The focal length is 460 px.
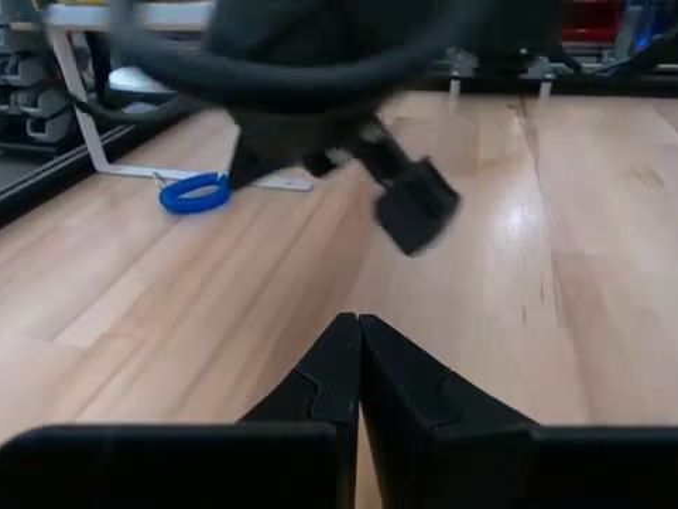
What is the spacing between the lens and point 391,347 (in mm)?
86

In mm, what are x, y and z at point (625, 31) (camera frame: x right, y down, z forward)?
(1916, -1494, 3151)

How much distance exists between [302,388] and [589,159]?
42.3 centimetres

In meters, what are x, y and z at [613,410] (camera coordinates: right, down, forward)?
(0.112, 0.064, 0.191)

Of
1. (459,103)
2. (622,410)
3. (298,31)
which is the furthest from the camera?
(459,103)

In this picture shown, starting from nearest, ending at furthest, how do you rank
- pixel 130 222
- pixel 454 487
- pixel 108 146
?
pixel 454 487, pixel 130 222, pixel 108 146

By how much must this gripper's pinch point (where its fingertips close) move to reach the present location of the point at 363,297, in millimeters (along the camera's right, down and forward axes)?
(9, 4, 146)

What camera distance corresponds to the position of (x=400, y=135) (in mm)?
477

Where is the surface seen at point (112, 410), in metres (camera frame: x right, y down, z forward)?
(-0.099, 0.068, 0.193)

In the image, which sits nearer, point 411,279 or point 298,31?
point 298,31

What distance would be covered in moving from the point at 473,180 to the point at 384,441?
0.33 metres

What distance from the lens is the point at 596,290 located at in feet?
0.84

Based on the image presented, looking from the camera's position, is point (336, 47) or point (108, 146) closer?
point (336, 47)

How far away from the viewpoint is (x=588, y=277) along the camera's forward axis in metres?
0.27

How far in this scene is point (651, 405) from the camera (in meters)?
0.19

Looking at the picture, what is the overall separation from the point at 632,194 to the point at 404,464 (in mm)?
361

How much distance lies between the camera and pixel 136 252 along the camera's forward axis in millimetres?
300

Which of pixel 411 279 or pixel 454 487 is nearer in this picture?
pixel 454 487

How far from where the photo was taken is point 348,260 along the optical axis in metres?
0.29

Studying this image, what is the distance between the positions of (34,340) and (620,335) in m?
0.30

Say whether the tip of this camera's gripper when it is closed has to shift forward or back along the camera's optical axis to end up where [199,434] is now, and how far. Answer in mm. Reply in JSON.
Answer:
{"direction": "back", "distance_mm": 74}

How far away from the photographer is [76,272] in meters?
0.28

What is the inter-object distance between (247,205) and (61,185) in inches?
6.79

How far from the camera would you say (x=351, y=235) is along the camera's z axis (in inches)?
12.32

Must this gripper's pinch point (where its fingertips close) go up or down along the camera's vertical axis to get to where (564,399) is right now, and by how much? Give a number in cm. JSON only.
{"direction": "down", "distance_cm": 4.1}

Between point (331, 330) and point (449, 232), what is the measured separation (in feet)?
0.76

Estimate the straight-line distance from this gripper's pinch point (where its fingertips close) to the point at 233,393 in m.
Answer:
0.11
